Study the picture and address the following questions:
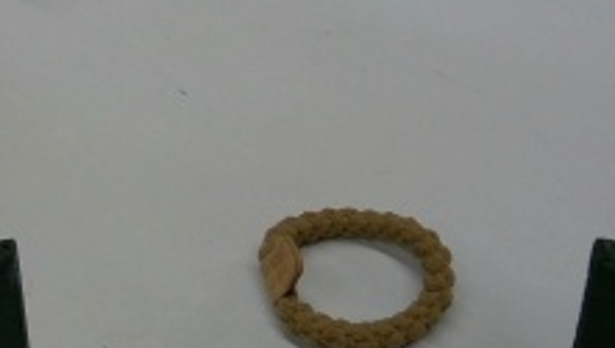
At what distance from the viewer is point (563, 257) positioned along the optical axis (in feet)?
0.653

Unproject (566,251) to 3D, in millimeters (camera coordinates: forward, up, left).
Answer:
(201, -25, -82)

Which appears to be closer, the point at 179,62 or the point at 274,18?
the point at 179,62

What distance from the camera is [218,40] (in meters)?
0.283

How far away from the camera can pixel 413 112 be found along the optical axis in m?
0.252

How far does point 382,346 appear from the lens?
0.532ft

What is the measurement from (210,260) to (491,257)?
8.9 centimetres

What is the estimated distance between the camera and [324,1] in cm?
32.1

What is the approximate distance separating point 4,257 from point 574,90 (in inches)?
9.98

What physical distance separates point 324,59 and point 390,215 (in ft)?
0.345

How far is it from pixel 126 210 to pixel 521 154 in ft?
0.482

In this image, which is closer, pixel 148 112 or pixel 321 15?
pixel 148 112

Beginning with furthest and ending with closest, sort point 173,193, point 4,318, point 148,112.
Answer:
point 148,112, point 173,193, point 4,318

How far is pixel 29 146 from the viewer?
0.216 meters

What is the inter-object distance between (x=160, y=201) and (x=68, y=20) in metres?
0.137

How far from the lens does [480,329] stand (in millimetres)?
174

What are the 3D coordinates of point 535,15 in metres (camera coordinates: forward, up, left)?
(0.325, 0.079, -0.114)

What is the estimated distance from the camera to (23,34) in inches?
10.83

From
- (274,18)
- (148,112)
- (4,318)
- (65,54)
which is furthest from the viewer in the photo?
(274,18)

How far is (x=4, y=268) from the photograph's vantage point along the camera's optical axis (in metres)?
0.079

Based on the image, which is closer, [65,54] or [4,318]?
[4,318]

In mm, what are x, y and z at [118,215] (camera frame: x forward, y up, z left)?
(194, -14, 63)

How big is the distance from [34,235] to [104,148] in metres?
0.047
